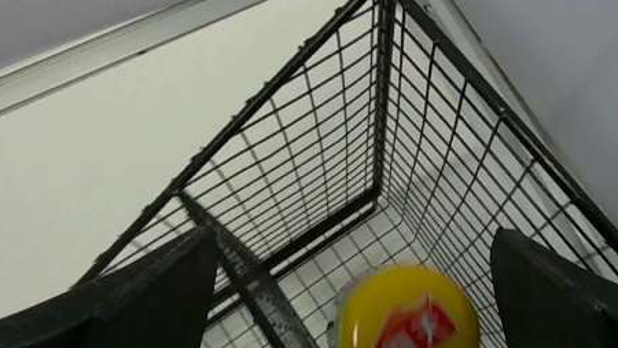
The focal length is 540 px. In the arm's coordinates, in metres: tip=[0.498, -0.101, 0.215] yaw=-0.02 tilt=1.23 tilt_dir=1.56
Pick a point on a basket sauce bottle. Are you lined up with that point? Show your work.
Basket sauce bottle: pixel (407, 334)
Where the gripper would land if lowered vertically: (363, 315)
Gap right in the image ~ 0.013 m
Gap up in the image ~ -0.028 m
Image right, in the arm's axes = (cos(yaw), sin(yaw)) = (cos(-0.02), sin(-0.02)) = (1.000, -0.020)
Image up, in the arm's axes = (-sin(yaw), cos(yaw)) = (0.020, 1.000)
Move = gap right * image right + gap up * image up = 0.013 * (1.000, -0.020) + (-0.028) * (0.020, 1.000) = (0.012, -0.028) m
New position = tip + move = (0.498, -0.101) + (0.012, -0.028) = (0.510, -0.129) m
Distance to move = sqrt(0.012**2 + (-0.028)**2) = 0.030 m
Lined up (within 0.02 m)? 0.030 >= 0.02, so no
